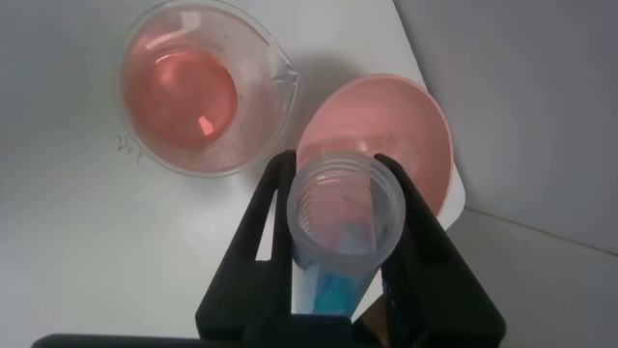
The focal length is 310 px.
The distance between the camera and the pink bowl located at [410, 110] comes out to 26.0 cm.
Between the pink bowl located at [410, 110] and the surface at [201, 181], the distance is 18.0 cm.
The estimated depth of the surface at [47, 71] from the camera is 19.5 cm.
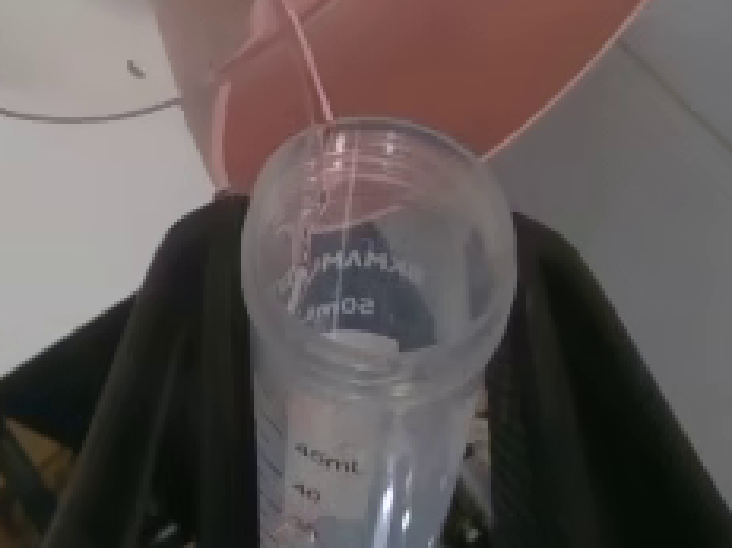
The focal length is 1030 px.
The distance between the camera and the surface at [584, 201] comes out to 53.8 cm.
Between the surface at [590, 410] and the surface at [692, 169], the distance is 38.8 cm.
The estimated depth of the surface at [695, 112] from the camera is 44.4 cm.
